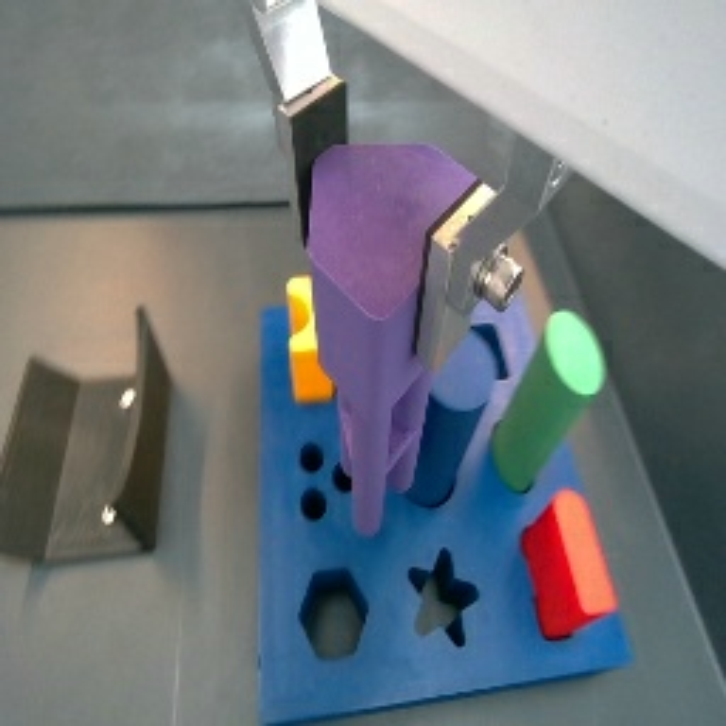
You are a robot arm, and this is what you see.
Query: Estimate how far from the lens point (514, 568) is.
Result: Roughly 29.3 cm
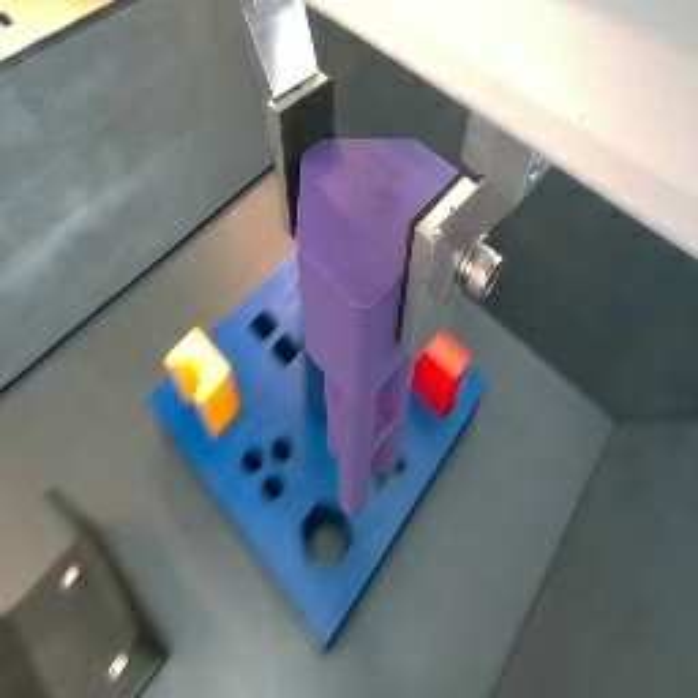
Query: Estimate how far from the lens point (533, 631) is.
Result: Roughly 35.1 cm
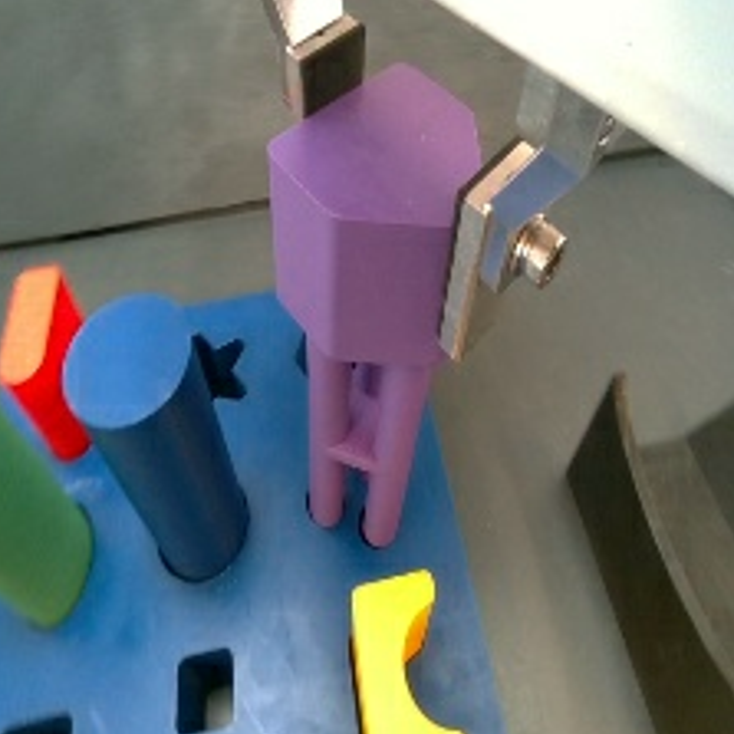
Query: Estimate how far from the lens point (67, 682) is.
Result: Roughly 21.3 cm
